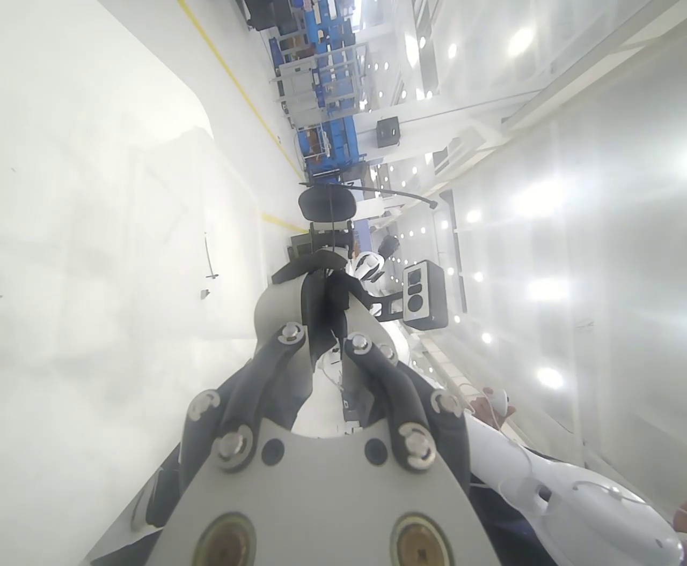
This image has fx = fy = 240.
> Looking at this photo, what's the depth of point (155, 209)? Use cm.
36.1
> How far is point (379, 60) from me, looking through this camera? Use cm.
594.2
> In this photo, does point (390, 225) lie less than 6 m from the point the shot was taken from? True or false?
false
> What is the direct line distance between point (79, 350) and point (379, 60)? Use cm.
808.3
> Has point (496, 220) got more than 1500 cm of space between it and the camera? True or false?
false
